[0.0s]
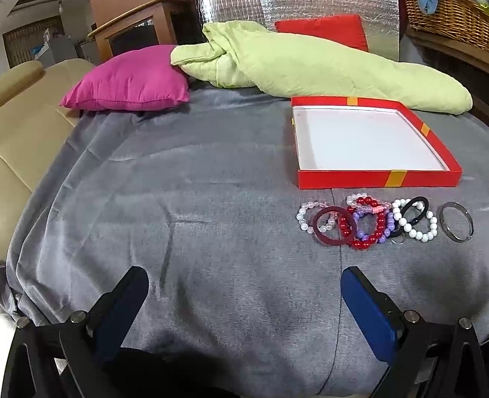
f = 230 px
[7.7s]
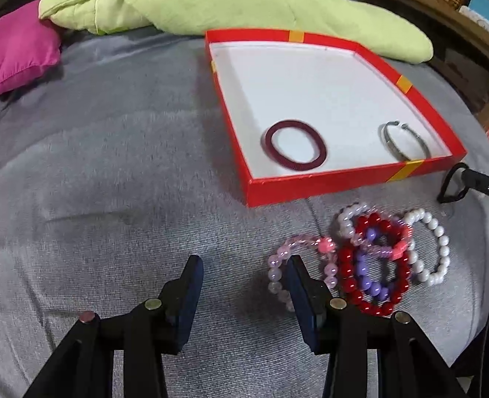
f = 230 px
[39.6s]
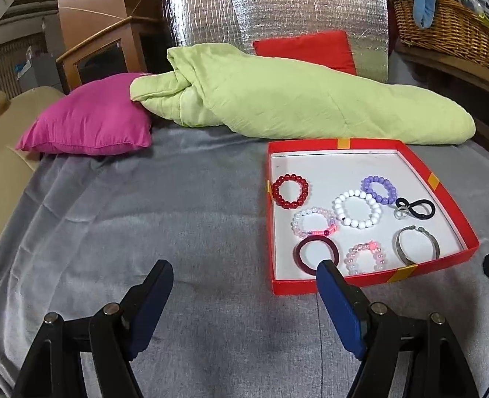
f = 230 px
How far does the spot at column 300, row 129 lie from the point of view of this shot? 42.9 centimeters
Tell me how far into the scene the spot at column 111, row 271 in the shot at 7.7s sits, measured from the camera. 11.9 centimeters
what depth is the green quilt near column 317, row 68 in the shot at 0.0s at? 45.3 centimeters
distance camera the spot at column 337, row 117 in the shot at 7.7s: 19.6 centimeters
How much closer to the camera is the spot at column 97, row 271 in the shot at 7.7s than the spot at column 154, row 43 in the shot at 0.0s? 66.9 centimeters
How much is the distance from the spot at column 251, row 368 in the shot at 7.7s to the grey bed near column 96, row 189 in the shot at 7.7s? 16.3 centimeters
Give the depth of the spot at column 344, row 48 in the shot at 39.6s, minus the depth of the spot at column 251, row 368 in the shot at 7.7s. 63.2 centimeters
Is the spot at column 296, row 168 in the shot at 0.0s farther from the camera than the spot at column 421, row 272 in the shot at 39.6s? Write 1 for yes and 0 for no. 1
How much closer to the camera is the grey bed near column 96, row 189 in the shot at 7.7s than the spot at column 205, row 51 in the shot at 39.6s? 32.1 centimeters
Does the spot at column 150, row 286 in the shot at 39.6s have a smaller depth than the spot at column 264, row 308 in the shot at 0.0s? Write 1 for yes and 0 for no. 1
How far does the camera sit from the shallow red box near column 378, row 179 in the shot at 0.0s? 25.4 centimeters
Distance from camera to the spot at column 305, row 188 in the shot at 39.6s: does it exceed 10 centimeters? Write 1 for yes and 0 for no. 1
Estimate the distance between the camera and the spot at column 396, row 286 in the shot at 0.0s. 17.6 centimeters
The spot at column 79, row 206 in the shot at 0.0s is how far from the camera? 35.5 centimeters
